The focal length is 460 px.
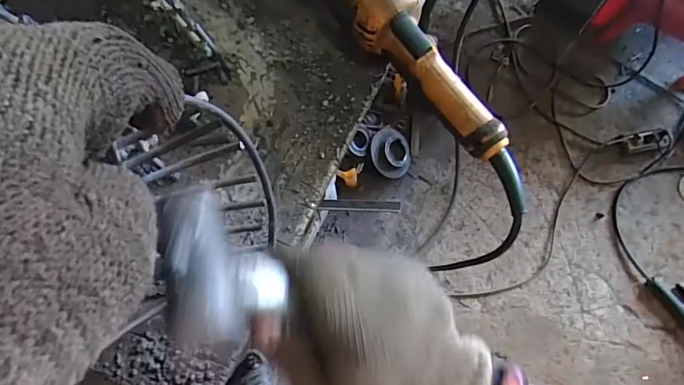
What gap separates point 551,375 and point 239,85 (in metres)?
1.15

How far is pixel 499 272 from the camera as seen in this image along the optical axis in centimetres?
124.6

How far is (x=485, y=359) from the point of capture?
10.51 inches

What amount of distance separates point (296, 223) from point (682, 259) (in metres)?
1.30

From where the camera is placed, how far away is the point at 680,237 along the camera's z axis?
4.073ft

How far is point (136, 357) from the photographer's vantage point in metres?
0.35

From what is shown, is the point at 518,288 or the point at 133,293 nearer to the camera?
the point at 133,293

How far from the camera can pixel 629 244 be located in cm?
124.9

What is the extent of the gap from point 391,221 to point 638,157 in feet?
2.39

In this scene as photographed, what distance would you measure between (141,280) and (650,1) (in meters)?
1.46

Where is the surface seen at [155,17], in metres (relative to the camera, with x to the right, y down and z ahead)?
(-0.168, -0.159, 0.426)

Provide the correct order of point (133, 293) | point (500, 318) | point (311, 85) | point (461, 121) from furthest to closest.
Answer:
point (500, 318) → point (311, 85) → point (461, 121) → point (133, 293)

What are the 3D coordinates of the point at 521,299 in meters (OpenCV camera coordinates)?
(0.481, 0.285, 1.223)

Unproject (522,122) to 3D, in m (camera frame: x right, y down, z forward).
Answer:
(0.524, -0.204, 1.325)

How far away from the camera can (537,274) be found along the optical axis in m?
1.24

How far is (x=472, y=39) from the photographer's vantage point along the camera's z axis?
1.38 metres

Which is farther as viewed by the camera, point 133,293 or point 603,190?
point 603,190

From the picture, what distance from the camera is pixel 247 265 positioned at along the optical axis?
219 millimetres

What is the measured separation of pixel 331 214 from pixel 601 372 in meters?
0.82

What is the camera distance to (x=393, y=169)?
4.085ft

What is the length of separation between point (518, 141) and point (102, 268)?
4.473ft

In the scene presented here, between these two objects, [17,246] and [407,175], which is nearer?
[17,246]

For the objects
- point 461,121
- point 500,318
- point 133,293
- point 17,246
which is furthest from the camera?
point 500,318
